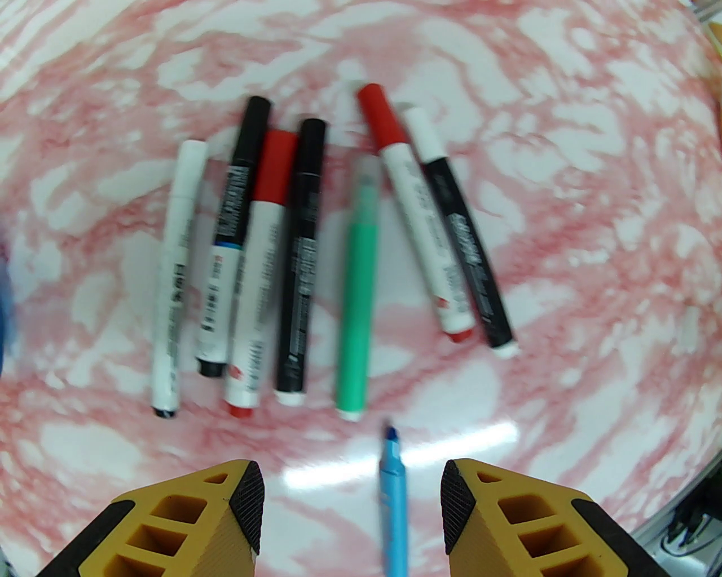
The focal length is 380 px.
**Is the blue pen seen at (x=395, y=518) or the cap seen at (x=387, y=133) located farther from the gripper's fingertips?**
the cap

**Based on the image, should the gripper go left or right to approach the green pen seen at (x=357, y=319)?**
right

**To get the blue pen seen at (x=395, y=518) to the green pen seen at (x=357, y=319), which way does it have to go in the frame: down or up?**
up

